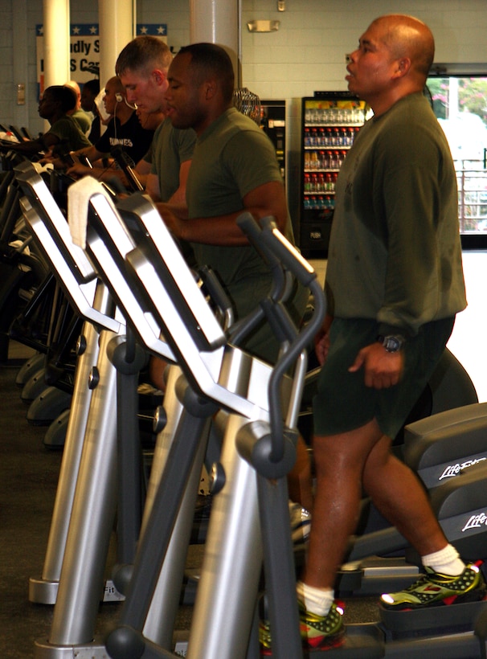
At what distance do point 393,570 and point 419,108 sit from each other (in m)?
1.42

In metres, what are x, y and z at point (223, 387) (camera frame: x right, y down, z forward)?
(-0.03, 0.08, 2.19)

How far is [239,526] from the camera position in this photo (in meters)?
2.24

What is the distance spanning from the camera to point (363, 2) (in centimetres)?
2172

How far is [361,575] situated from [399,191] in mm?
1313

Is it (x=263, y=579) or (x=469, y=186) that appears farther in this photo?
(x=469, y=186)

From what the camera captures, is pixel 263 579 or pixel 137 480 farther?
pixel 263 579

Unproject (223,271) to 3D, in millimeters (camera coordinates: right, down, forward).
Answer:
(-57, -163, 4543)

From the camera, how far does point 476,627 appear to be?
3722mm

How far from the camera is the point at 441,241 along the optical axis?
142 inches

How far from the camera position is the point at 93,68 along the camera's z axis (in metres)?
20.2

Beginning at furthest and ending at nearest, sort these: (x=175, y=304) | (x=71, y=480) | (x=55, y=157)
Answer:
1. (x=55, y=157)
2. (x=71, y=480)
3. (x=175, y=304)

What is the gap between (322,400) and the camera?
361 centimetres

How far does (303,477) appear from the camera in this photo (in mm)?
4758

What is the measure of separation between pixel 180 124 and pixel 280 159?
54.7ft

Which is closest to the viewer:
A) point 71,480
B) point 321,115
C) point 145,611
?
point 145,611

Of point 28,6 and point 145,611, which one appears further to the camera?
point 28,6

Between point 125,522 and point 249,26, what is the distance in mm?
17131

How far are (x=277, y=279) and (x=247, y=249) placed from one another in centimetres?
226

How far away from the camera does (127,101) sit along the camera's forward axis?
7.08 meters

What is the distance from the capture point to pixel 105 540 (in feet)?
12.1

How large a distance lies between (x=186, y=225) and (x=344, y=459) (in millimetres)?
1023

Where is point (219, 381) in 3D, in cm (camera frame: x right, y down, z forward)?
(-3, 7, 225)
